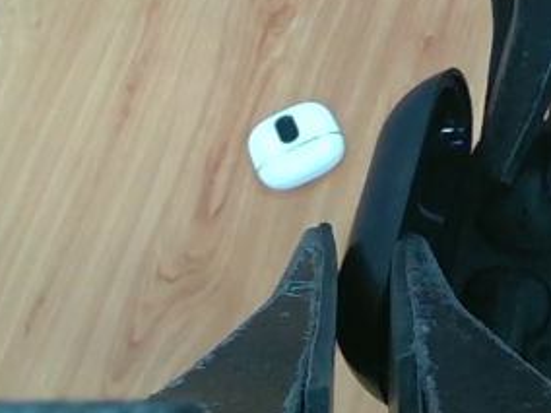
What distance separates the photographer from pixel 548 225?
0.469 ft

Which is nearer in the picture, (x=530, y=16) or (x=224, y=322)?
(x=530, y=16)

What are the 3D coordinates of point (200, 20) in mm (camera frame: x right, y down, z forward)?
(-48, -124, 559)

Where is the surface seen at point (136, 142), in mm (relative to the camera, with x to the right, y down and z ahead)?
(-85, -41, 541)

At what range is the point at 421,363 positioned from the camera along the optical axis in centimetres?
8.9

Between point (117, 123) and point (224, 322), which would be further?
point (117, 123)

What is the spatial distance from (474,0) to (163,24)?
0.21 meters

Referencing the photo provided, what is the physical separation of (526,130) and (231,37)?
42.6 centimetres

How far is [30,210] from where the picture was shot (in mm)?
545

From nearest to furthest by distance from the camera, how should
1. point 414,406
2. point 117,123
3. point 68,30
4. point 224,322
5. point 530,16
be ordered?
point 414,406 < point 530,16 < point 224,322 < point 117,123 < point 68,30

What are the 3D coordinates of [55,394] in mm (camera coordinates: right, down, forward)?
(-122, 105, 497)

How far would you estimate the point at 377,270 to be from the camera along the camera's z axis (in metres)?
0.12

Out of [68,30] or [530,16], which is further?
[68,30]

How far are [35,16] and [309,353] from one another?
55.6 cm

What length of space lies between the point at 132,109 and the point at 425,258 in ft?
1.47

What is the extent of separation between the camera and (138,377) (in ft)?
1.59

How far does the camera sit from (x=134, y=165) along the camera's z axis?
53.5 centimetres

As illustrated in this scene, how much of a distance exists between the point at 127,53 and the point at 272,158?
0.484 feet

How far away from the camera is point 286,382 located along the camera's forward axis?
8.4 cm

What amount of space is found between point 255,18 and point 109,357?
0.751 ft

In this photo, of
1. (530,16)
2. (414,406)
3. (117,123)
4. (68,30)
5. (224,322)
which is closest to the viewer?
(414,406)

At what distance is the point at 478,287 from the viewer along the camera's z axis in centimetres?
14.2

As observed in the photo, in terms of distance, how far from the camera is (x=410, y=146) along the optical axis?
145 mm
